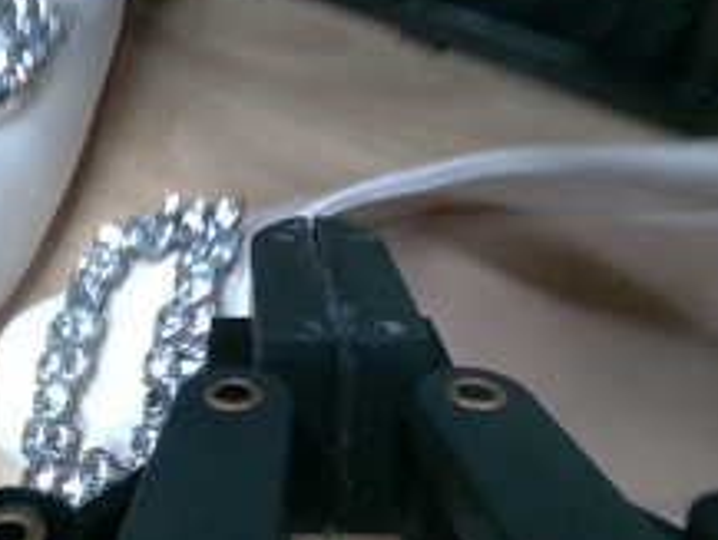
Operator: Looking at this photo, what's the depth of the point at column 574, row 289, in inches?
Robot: About 5.8 in from the camera.
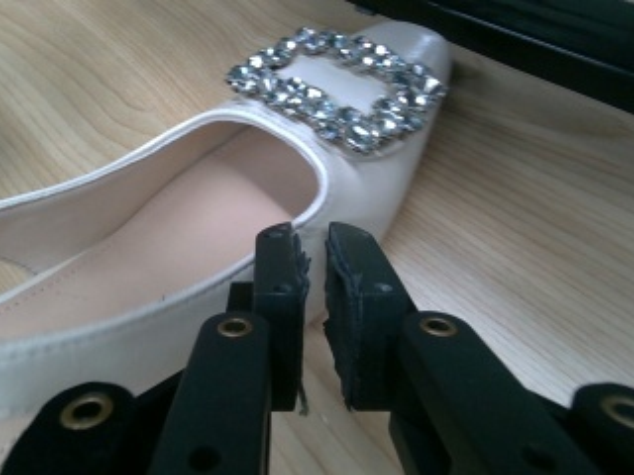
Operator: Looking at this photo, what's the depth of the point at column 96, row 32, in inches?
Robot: About 8.9 in from the camera.
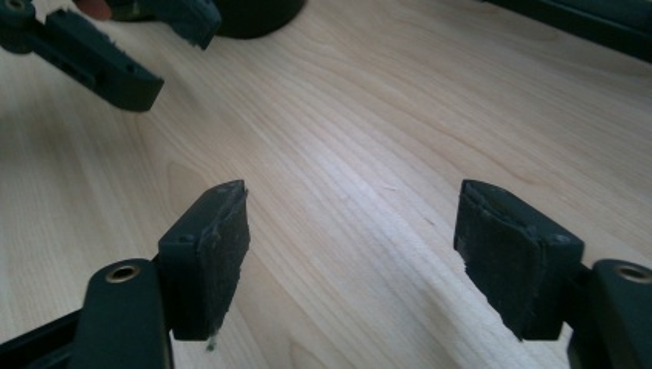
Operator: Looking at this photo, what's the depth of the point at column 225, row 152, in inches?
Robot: About 7.8 in from the camera.
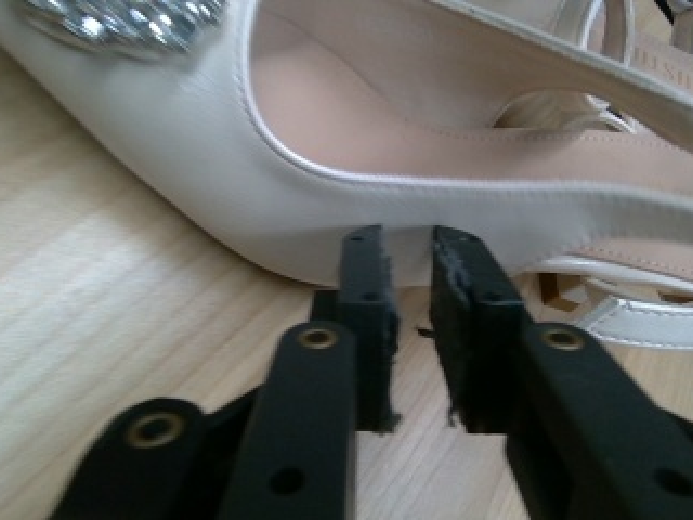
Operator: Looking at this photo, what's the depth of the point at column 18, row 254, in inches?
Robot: About 4.0 in from the camera.
